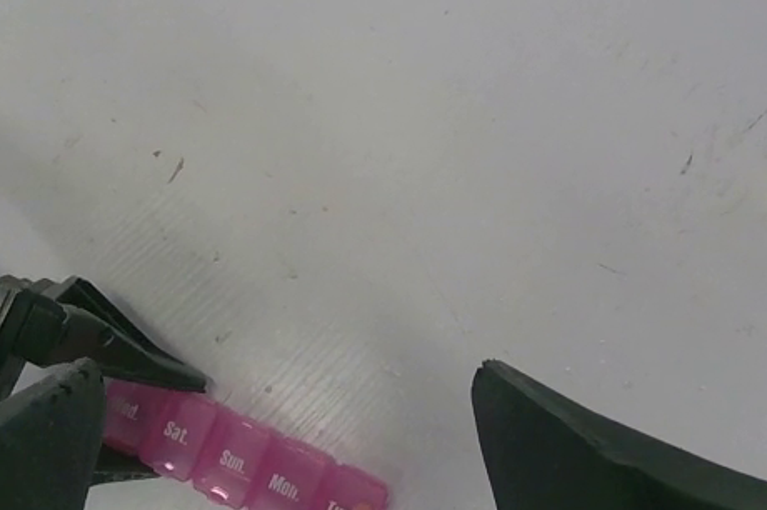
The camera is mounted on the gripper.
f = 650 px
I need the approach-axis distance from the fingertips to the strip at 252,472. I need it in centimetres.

approx. 4.5 cm

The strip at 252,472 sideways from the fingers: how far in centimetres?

left by 1.8 cm

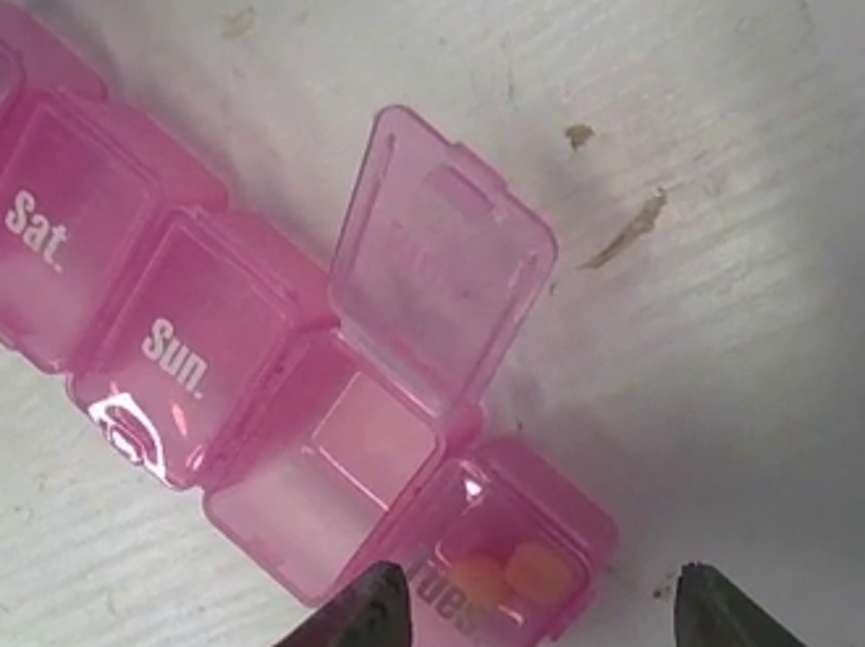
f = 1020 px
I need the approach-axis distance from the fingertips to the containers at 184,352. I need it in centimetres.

approx. 3.0 cm

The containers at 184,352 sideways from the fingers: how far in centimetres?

left by 5.5 cm

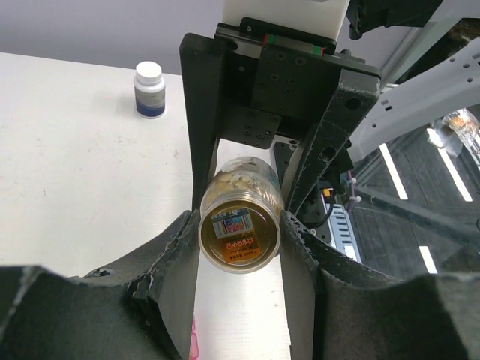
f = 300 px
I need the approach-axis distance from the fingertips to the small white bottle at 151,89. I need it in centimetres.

approx. 33.0 cm

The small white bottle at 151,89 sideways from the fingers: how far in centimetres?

left by 14.7 cm

